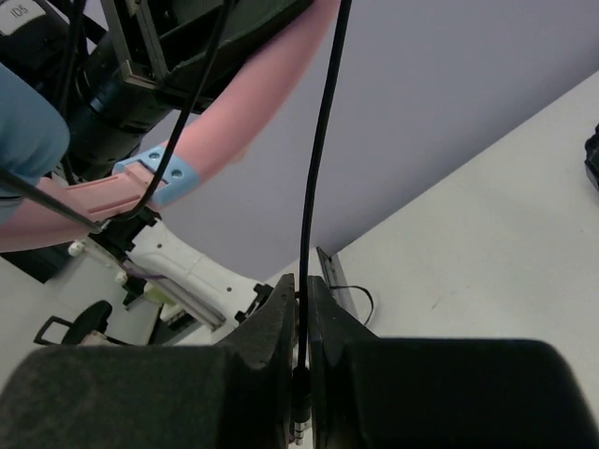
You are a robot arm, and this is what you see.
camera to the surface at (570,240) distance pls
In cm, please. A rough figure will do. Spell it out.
forty-six centimetres
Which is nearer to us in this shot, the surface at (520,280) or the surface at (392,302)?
the surface at (520,280)
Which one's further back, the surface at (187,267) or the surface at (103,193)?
the surface at (187,267)
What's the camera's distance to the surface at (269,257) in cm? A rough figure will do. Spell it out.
eighty-two centimetres
